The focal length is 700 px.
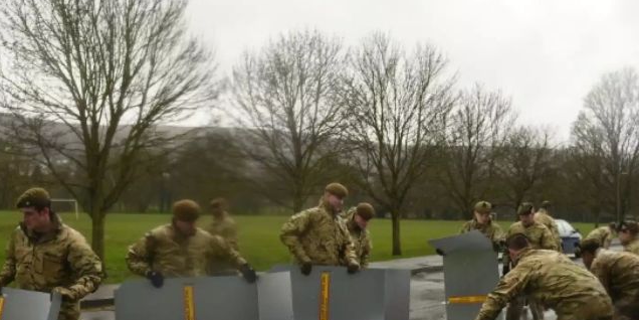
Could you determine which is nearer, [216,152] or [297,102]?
[216,152]

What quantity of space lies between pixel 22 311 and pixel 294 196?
2.95 m

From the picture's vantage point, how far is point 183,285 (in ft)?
14.9

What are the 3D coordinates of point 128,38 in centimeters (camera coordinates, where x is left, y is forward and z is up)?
(400, 1467, 253)

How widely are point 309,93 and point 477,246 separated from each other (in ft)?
42.2

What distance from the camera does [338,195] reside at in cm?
629

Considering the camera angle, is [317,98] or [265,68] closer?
[265,68]

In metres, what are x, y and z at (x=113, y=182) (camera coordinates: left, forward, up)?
(2.70, 9.14, -0.30)

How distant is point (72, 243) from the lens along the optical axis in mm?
4680

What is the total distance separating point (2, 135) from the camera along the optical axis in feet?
50.5

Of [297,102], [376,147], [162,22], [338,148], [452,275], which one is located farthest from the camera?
[376,147]

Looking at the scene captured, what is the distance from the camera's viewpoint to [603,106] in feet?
163

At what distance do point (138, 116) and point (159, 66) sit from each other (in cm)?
185

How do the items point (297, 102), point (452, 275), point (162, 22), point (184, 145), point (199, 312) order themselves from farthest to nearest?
point (297, 102) → point (162, 22) → point (452, 275) → point (184, 145) → point (199, 312)

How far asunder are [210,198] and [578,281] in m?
2.78

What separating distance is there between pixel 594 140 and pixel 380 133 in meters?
26.6

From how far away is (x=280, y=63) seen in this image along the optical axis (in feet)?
56.5

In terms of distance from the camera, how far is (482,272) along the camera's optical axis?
26.2ft

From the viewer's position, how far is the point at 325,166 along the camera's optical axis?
19438mm

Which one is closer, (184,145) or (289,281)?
(289,281)

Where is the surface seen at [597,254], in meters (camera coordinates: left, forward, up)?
(-2.63, 6.60, -0.89)

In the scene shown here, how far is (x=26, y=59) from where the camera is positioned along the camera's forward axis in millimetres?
15238

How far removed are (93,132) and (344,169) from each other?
8642 millimetres
